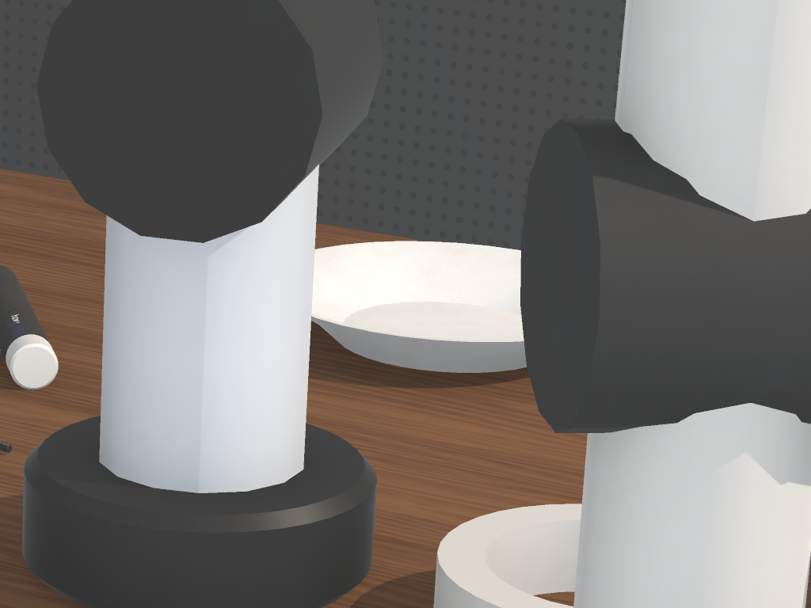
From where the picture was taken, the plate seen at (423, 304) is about 45 inches away.
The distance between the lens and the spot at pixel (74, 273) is 46 inches.
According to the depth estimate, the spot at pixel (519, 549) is 33 inches from the camera.
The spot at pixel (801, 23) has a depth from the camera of 25 inches.
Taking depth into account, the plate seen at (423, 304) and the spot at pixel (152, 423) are 14 inches apart.
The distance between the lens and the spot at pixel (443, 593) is 31 inches.
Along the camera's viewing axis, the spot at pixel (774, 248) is 25 inches out.
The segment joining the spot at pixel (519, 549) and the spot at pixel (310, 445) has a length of 3 inches.
